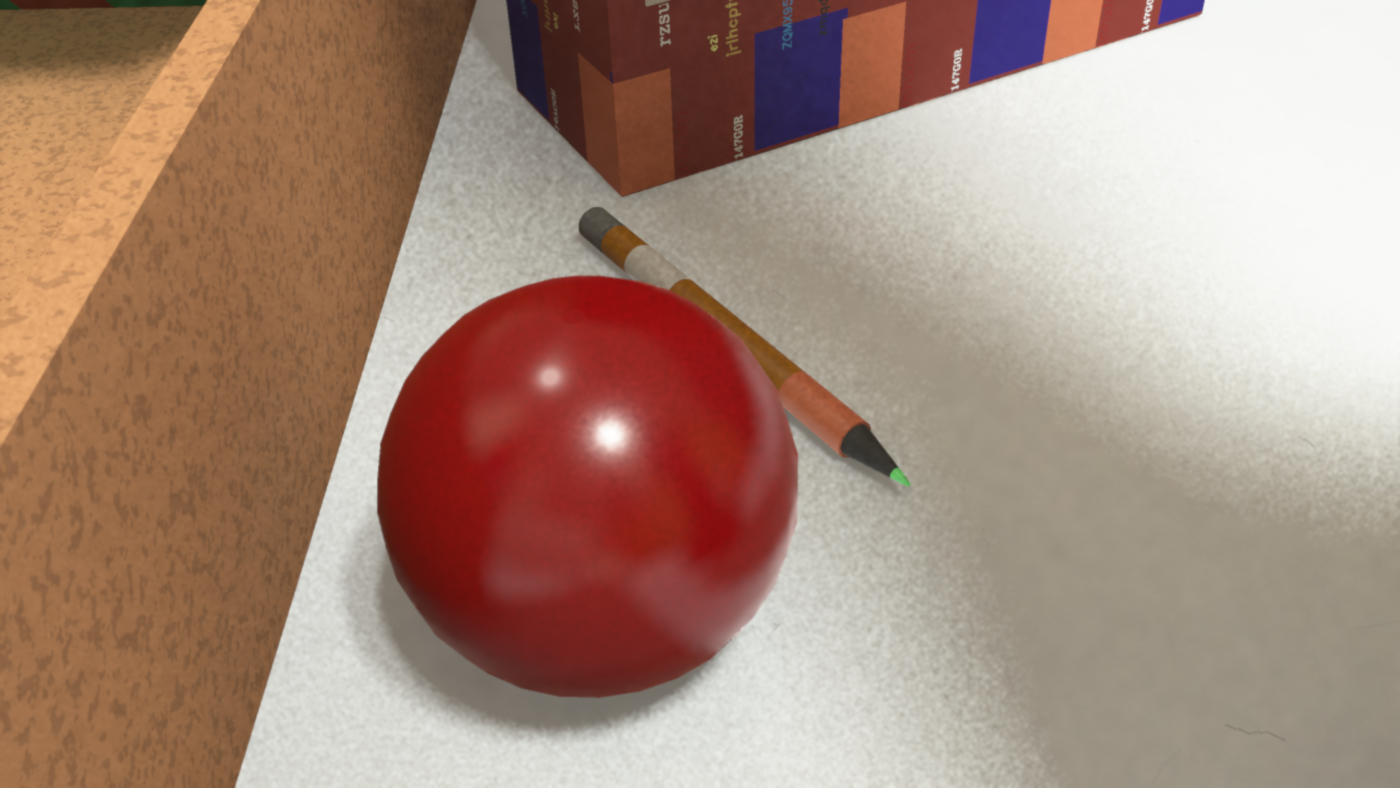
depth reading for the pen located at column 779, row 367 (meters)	0.244
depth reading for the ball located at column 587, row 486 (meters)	0.164
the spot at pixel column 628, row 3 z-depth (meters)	0.274
